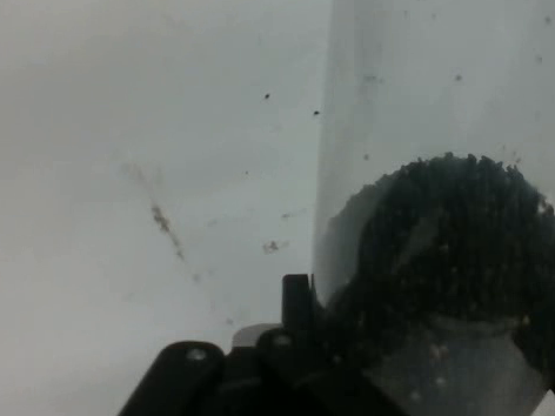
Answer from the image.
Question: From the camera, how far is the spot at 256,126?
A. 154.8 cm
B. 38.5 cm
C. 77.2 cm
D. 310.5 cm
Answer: B. 38.5 cm

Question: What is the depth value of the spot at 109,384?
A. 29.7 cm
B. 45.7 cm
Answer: A. 29.7 cm

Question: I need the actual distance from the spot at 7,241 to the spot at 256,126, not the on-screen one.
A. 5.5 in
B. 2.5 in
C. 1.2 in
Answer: A. 5.5 in

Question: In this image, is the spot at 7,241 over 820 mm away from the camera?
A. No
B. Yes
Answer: A. No

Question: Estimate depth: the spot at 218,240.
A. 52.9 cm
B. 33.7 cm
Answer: B. 33.7 cm

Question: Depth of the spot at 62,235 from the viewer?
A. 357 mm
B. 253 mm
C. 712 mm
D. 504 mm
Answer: A. 357 mm

